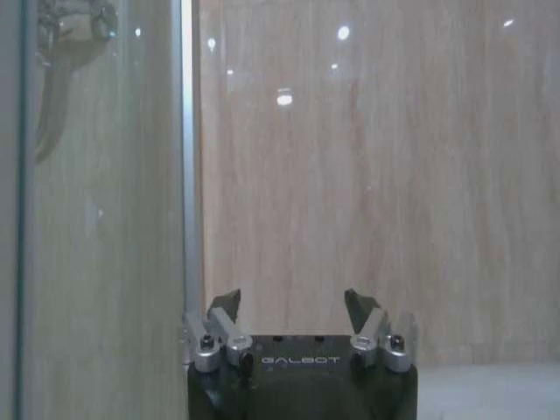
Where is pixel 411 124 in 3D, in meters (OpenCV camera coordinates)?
(0.283, -0.145, 0.604)

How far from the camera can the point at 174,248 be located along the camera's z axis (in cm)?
56.8

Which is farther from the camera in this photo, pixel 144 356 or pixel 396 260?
pixel 396 260

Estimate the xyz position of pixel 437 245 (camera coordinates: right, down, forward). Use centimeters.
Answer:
(32.0, 4.7, 57.2)

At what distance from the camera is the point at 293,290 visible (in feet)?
1.921

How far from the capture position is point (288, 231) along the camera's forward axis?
60.1 centimetres

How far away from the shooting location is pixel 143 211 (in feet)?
1.761

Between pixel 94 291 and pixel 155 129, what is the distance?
0.867ft

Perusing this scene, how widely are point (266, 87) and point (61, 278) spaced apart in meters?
0.524

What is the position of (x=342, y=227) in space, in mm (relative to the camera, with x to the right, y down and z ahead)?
(130, 19, 592)

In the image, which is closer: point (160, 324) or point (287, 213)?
point (160, 324)

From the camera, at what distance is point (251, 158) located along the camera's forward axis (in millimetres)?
627

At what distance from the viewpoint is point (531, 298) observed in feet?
1.790

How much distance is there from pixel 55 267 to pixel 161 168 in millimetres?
276

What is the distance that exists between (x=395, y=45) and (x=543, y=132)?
1.090ft

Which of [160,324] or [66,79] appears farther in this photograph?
[66,79]

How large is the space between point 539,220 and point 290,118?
1.750 feet

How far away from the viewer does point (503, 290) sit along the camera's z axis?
55.2cm

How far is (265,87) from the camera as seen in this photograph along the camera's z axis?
0.644 metres

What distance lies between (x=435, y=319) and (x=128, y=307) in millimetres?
587

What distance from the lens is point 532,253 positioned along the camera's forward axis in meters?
0.554
